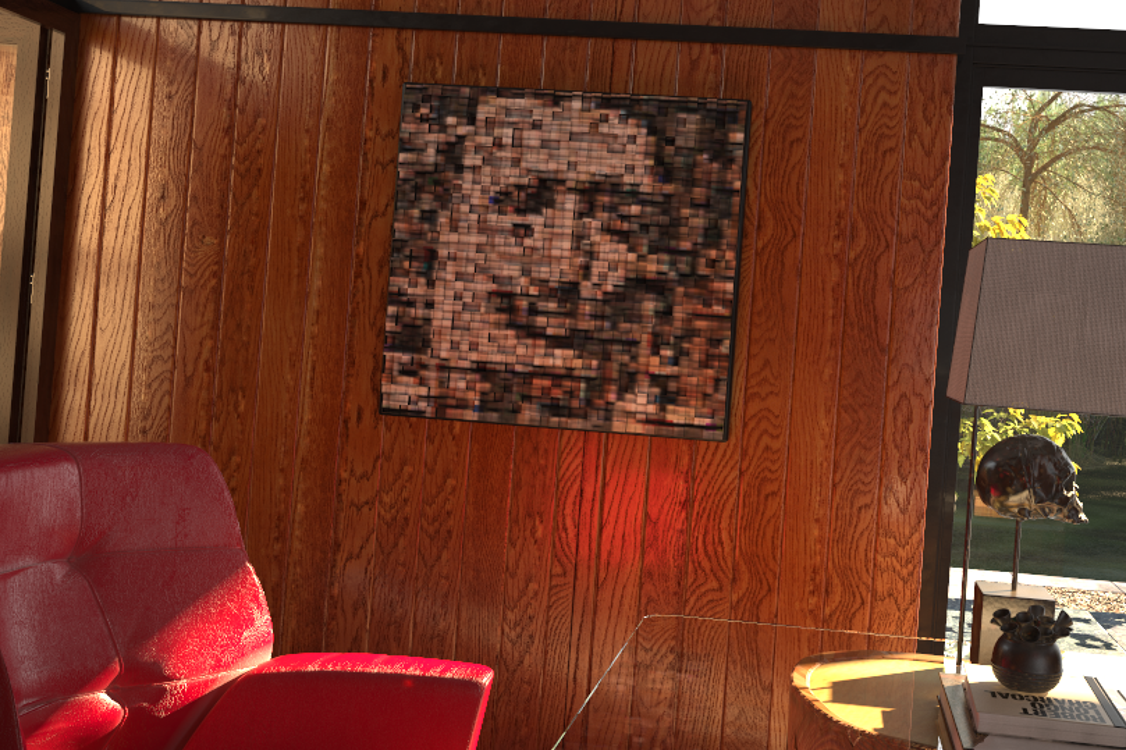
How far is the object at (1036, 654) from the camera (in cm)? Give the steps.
Endpoints: (1034, 604), (1034, 693)
True size ≈ 12.6 cm
Size in pixels = 693 − 604 = 89 px
Focal length ≈ 1230 px
Distance = focal length × true size ÷ size in pixels = 1230 × 12.6 ÷ 89 = 174.1 cm
